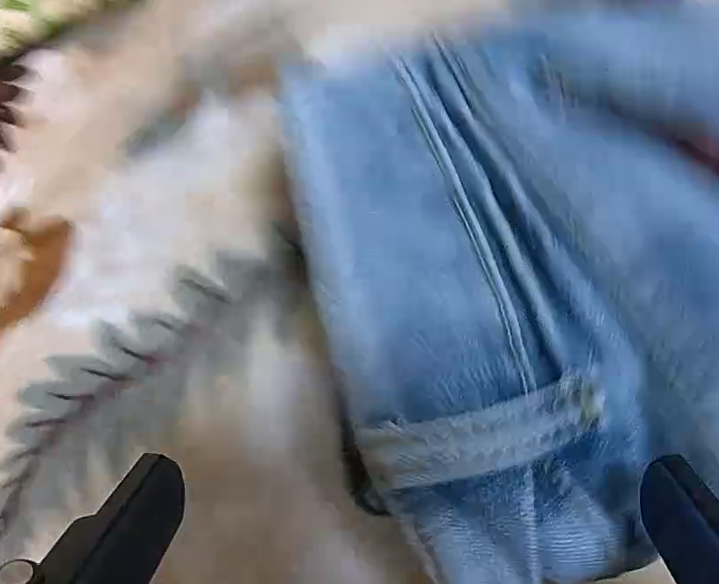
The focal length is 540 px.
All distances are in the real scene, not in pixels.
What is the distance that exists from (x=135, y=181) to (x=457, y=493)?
0.215 meters

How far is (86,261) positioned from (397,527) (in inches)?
6.95

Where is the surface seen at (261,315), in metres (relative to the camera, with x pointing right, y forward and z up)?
(-0.034, 0.185, -0.008)

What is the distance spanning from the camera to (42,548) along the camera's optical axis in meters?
0.164

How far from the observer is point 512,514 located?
0.105m

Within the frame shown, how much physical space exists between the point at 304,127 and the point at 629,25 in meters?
0.126

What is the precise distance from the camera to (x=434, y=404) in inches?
4.45

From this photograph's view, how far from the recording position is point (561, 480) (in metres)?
0.107

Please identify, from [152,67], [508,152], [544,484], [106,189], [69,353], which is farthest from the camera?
[152,67]

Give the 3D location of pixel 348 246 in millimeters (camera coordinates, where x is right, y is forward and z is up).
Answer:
(-3, 132, 11)

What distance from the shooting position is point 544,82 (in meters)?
0.151

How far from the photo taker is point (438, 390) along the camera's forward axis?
0.374ft

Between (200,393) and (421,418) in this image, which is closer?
(421,418)

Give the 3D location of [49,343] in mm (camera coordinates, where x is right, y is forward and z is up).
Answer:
(-133, 203, -21)

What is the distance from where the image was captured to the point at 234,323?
18.6cm

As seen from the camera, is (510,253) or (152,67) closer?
(510,253)

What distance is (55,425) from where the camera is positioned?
0.602 feet

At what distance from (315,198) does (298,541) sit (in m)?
0.099

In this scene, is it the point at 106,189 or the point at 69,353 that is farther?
the point at 106,189

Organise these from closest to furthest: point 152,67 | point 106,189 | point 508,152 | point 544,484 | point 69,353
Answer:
point 544,484
point 508,152
point 69,353
point 106,189
point 152,67

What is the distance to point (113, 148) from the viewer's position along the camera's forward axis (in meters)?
0.271

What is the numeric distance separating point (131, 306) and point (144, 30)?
0.239 m

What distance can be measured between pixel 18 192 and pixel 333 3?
0.733 feet
